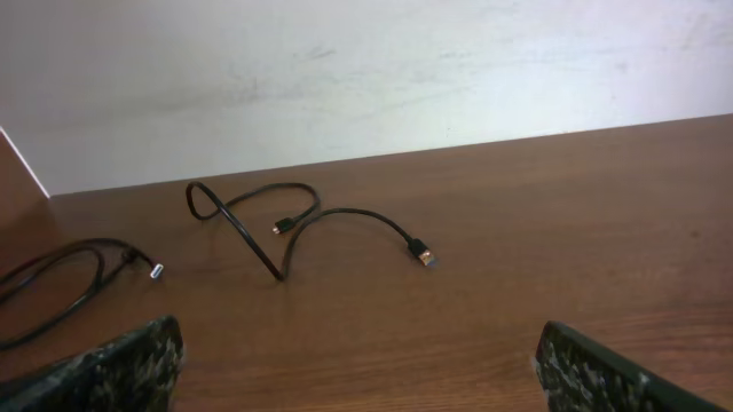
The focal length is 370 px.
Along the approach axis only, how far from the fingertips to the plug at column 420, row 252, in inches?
9.9

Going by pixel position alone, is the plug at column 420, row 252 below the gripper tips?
no

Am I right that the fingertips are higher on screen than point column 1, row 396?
yes

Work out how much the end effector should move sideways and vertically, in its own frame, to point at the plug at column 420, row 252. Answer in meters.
0.054 to the right and 0.137 down

